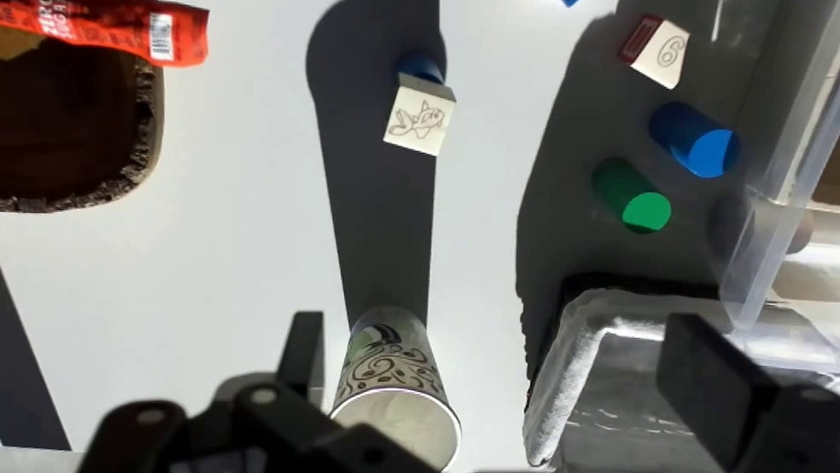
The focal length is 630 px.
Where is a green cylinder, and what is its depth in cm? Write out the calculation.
Position in the image: (628, 195)
Opposite edges: (615, 212), (646, 179)
Size in the image = √((646 - 615)² + (212 - 179)²) = 45 px
Real size ≈ 2.8 cm
Distance from the camera = focal length × real size / size in the image = 630 × 2.8 / 45 = 39.2 cm
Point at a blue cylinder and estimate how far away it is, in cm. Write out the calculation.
Position in the image: (689, 135)
Opposite edges: (679, 163), (706, 116)
Size in the image = √((706 - 679)² + (163 - 116)²) = 54 px
Real size ≈ 3.1 cm
Distance from the camera = focal length × real size / size in the image = 630 × 3.1 / 54 = 36.2 cm
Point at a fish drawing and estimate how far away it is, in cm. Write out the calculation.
Position in the image: (431, 116)
Opposite edges: (396, 116), (442, 122)
Size in the image = √((442 - 396)² + (122 - 116)²) = 46 px
Real size ≈ 2.4 cm
Distance from the camera = focal length × real size / size in the image = 630 × 2.4 / 46 = 32.9 cm
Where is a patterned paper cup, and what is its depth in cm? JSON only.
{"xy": [389, 398], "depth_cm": 39.9}
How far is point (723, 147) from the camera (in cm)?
35.7
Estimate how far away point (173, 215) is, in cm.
44.4
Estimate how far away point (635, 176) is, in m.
0.40
